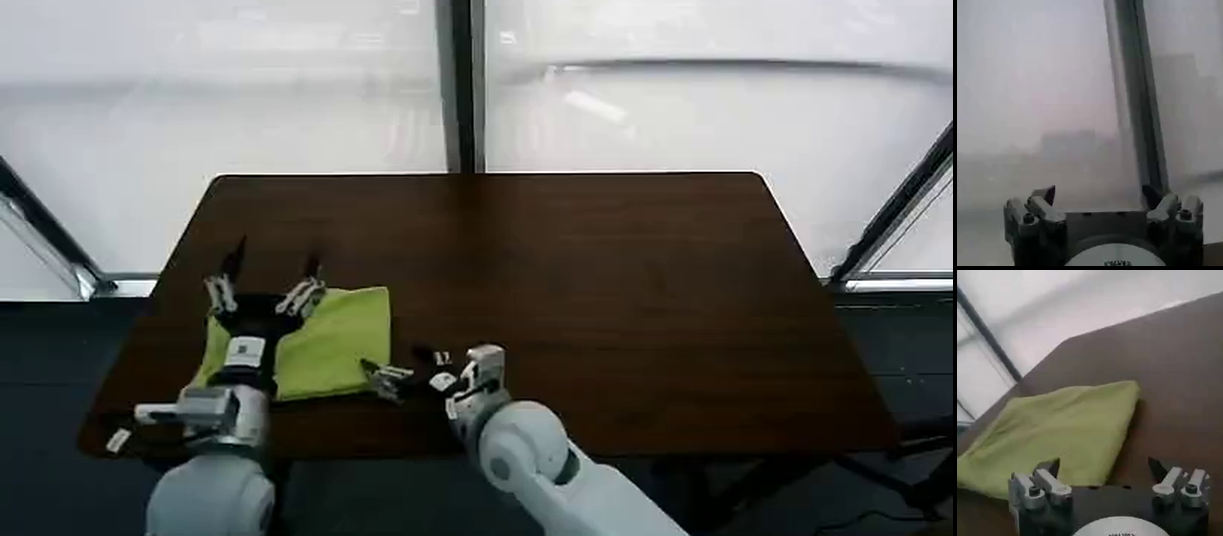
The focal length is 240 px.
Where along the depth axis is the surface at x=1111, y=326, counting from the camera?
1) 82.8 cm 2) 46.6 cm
1
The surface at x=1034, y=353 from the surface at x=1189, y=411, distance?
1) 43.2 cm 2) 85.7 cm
2
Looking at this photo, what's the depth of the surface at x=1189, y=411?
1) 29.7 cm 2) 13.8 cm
1
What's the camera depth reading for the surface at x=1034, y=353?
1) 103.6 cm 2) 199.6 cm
1
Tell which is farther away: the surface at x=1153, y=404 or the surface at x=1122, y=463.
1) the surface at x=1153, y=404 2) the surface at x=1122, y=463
1
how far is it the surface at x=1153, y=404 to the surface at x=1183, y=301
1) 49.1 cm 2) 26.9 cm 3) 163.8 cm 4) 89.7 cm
1
